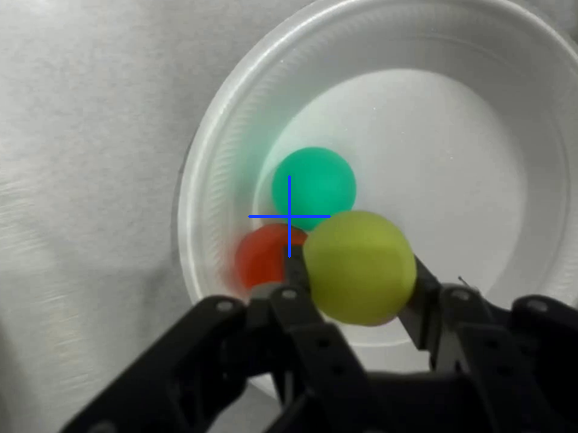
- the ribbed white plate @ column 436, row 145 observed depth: 23.9 centimetres
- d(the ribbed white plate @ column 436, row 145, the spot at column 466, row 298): 13.1 centimetres
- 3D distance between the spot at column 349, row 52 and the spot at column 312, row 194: 6.9 centimetres
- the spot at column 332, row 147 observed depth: 22.7 centimetres
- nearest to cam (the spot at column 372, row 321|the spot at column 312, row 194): the spot at column 372, row 321
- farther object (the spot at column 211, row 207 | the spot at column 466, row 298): the spot at column 211, row 207
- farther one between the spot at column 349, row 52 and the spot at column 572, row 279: the spot at column 572, row 279
